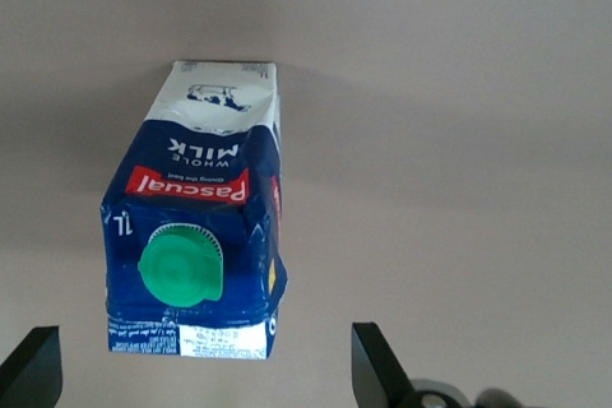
delta to the carton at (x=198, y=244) (gripper frame): 5 mm to the left / 21 mm up / 29 mm forward
